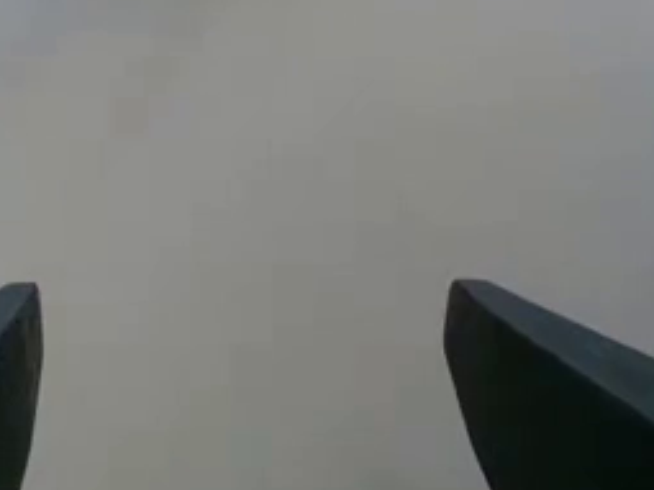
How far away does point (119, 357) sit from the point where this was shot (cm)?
Point (119, 357) sits about 20.6 centimeters away.
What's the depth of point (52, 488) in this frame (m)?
0.192 meters.
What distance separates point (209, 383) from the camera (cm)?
Somewhere near 19.3 centimeters.
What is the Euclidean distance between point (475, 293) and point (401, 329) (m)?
Around 0.079 meters.
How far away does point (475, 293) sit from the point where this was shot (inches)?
The depth is 4.1 inches.
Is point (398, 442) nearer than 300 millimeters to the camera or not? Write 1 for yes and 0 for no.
1
